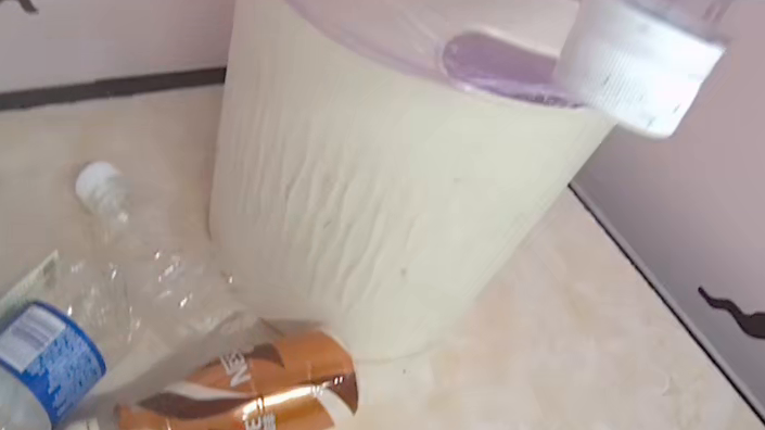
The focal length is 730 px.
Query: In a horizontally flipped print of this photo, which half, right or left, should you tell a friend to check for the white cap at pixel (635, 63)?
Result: Left.
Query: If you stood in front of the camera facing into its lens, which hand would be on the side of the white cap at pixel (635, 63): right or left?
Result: Left.
